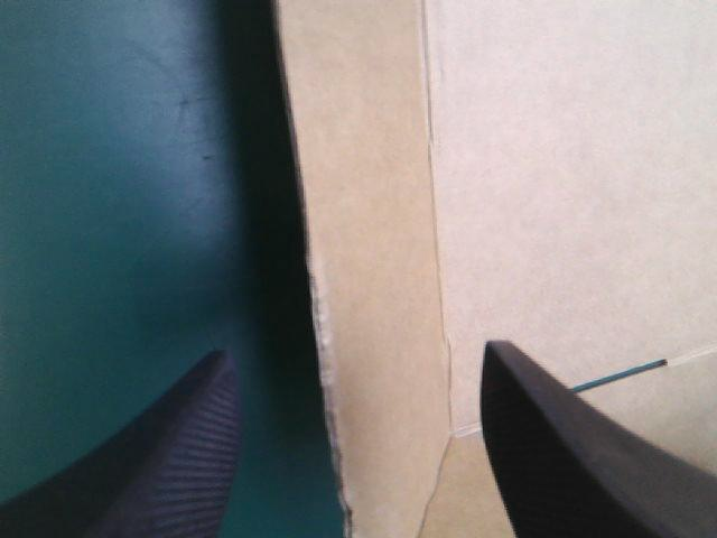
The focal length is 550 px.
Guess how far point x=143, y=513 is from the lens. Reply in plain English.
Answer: Somewhere near 7.0cm.
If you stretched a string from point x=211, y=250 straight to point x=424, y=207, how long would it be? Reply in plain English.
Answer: ~7.8cm
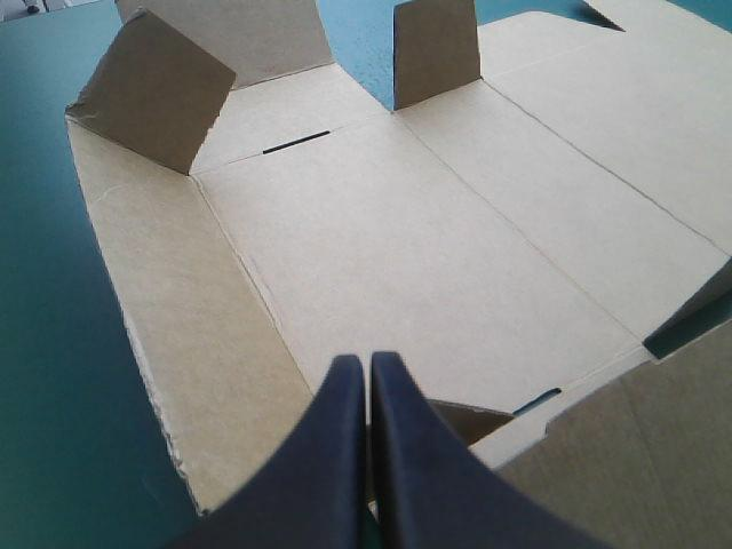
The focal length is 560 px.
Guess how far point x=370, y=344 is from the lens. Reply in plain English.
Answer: Somewhere near 33.2cm.
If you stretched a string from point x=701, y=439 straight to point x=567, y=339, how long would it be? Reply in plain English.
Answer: ~9.9cm
